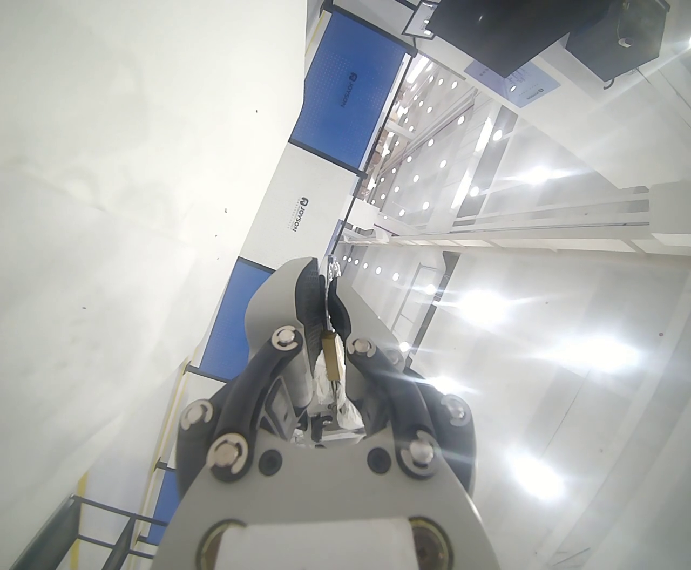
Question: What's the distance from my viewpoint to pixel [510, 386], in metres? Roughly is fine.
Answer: 3.21 metres

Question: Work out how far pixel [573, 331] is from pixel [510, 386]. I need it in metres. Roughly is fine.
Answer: 0.99 metres

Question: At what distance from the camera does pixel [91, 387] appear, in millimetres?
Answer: 196 millimetres

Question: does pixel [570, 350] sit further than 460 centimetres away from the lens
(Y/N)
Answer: N

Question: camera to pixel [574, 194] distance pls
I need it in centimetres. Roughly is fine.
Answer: 319 centimetres

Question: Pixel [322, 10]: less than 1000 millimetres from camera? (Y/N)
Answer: N

